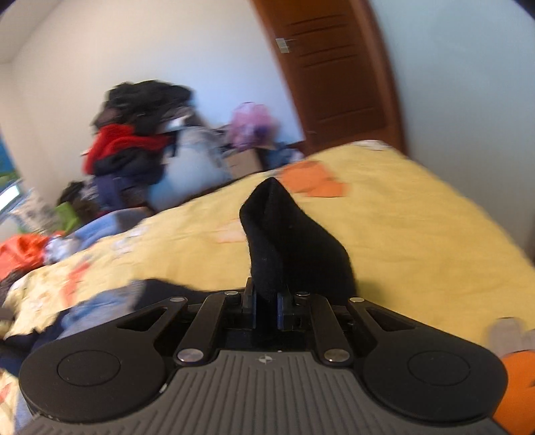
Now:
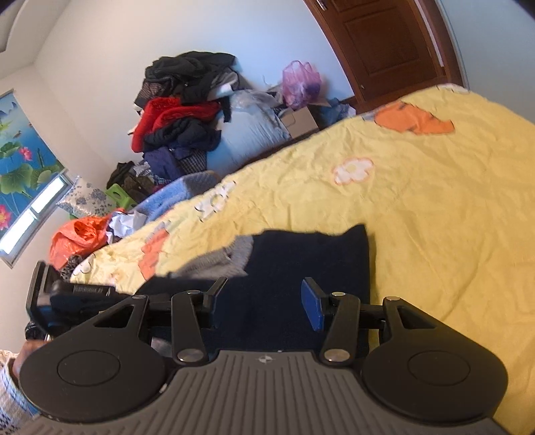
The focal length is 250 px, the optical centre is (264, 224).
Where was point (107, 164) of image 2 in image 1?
[60, 181]
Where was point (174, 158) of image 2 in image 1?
[118, 188]
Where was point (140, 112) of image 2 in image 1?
[95, 136]
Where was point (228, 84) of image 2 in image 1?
[180, 119]
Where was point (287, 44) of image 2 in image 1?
[244, 84]
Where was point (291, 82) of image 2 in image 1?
[240, 123]
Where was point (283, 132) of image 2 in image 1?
[224, 172]
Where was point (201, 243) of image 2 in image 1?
[110, 279]
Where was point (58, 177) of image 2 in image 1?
[13, 186]
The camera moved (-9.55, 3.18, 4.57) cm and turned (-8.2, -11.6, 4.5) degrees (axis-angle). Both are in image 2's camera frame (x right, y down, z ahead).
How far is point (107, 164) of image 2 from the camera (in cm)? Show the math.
Same point in image 1: (60, 181)
Lens distortion: too large to triangulate
Depth ≈ 243.4 cm
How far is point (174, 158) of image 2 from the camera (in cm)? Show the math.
Same point in image 1: (118, 188)
Lens distortion: too large to triangulate
Depth ≈ 146.6 cm
